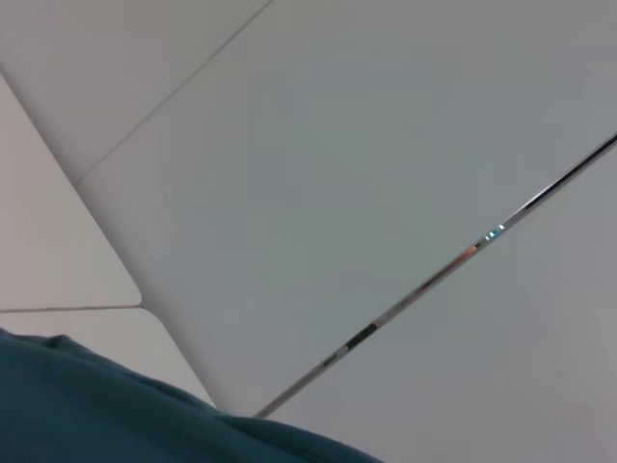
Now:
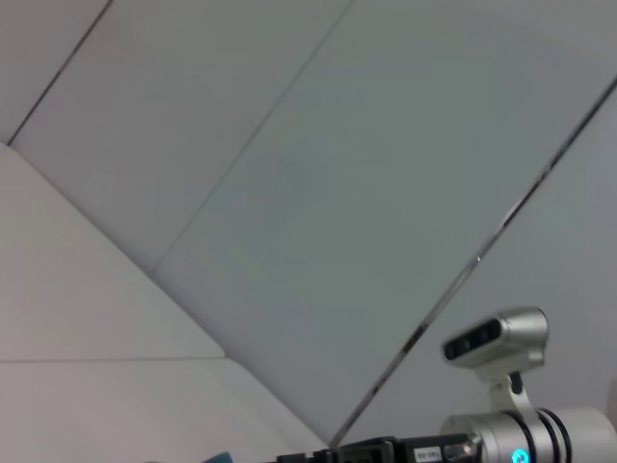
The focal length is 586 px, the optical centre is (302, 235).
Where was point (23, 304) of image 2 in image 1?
out of view
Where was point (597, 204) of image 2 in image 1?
out of view
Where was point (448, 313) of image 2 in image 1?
[408, 317]
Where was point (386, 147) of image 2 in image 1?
[387, 99]
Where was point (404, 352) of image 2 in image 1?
[346, 348]
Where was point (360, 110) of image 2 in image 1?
[367, 44]
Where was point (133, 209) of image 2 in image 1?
[71, 98]
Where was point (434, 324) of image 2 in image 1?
[388, 326]
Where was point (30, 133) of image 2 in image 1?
out of view
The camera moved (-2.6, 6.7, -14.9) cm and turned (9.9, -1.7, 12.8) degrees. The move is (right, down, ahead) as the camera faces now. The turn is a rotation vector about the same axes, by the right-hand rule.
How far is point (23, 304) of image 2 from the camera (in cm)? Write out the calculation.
Match in image 1: out of view, so can't triangulate
Depth by eye ≈ 57.8 cm
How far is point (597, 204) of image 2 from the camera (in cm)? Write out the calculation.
Match in image 1: out of view, so can't triangulate
Depth by eye ≈ 72.2 cm
